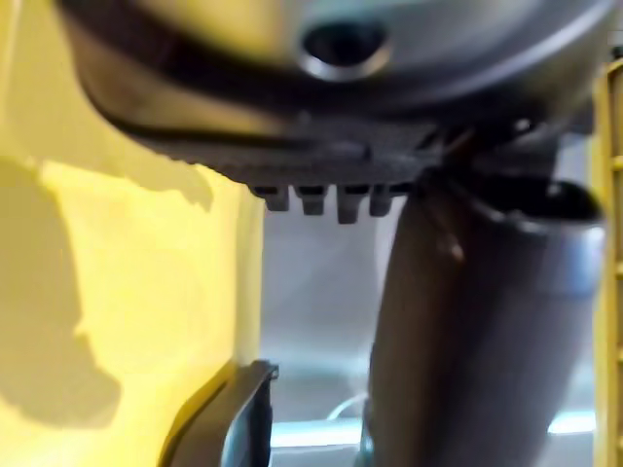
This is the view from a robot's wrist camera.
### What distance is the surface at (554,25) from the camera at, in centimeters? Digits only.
3.7

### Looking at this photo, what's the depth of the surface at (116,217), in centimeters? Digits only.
12.8

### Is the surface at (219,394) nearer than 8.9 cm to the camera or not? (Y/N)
N

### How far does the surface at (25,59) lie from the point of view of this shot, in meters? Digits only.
0.088

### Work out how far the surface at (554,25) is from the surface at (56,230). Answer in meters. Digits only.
0.140

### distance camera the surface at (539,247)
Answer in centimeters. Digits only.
4.1

